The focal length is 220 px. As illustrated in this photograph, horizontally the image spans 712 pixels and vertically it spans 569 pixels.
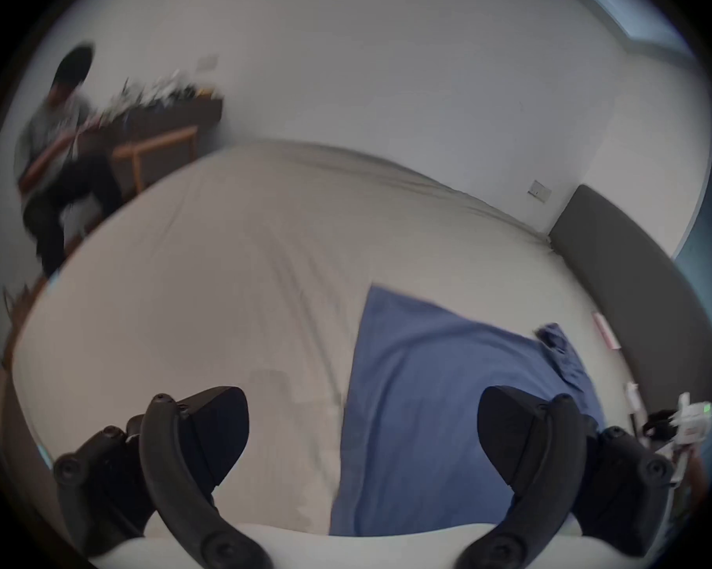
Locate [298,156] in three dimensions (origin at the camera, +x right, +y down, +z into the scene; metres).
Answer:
(-0.316, -0.697, 1.058)

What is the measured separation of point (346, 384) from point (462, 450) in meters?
0.196

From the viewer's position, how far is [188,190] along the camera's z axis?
624mm

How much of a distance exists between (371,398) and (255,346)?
0.184 meters

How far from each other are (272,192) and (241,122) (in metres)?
0.764

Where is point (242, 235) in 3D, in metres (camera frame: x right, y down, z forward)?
(-0.273, -0.118, 0.485)

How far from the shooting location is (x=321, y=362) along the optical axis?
1.009 ft

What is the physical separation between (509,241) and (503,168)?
1.637 feet

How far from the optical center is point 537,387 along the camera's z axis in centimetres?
31.6

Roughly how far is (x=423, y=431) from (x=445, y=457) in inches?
2.01

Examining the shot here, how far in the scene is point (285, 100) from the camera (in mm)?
867

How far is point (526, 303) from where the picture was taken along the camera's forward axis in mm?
511

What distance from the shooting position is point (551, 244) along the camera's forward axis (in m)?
1.069

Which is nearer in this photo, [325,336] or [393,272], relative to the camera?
[325,336]

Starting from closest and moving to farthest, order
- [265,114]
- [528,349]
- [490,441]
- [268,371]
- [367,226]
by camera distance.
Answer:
[490,441], [268,371], [528,349], [367,226], [265,114]

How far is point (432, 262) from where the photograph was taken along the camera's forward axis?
55.0 centimetres

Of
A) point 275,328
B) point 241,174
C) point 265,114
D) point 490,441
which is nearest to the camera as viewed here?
point 490,441

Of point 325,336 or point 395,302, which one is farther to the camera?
point 395,302

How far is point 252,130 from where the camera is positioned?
97.7 cm

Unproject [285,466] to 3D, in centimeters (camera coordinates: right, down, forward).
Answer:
(-8.5, 21.3, 19.6)

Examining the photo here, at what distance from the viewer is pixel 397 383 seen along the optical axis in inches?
11.94

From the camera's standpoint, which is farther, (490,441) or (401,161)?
(401,161)

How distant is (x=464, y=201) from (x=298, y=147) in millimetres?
950
